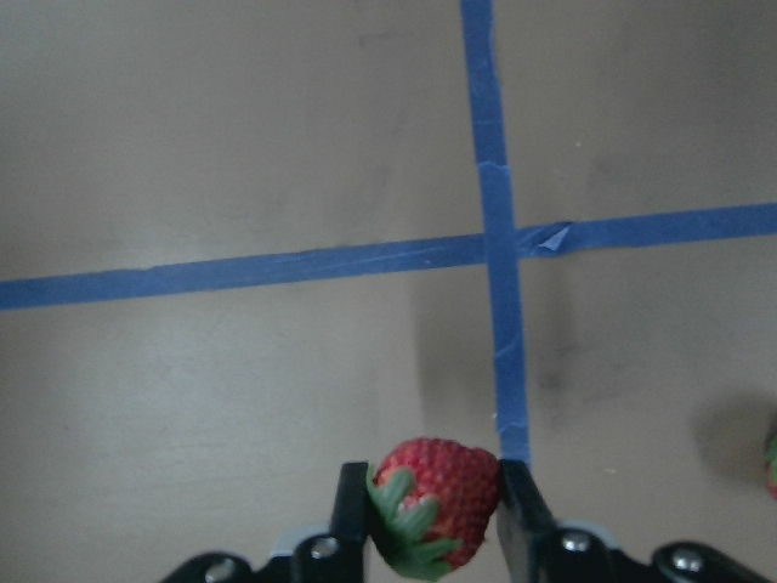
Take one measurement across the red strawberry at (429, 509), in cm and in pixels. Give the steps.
Physical span ≈ 2.8 cm
Edge pixels: (376, 509), (494, 509)
Span in pixels = 494 - 376 = 118 px
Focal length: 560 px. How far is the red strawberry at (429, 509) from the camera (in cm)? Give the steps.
Distance from the camera = focal length * physical span / span in pixels = 560 * 2.8 / 118 = 13.3 cm
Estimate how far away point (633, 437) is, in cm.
19.1
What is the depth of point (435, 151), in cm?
17.9
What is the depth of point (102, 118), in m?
0.181
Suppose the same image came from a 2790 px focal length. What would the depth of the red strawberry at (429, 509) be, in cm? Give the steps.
Distance from the camera = focal length * physical span / span in pixels = 2790 * 2.8 / 118 = 66.2 cm
